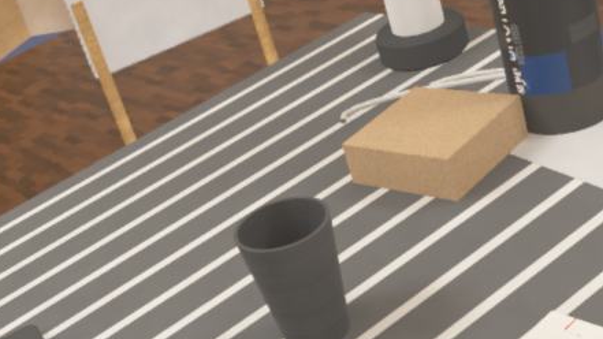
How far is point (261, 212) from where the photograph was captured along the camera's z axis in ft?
2.453

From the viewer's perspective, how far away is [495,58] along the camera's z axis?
110.2cm

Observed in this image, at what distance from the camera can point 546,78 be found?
894 mm

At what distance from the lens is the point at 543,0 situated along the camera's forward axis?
86.0 cm

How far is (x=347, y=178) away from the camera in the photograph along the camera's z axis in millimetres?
957

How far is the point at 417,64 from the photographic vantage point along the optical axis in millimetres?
1123

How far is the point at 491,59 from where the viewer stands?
110.2 centimetres
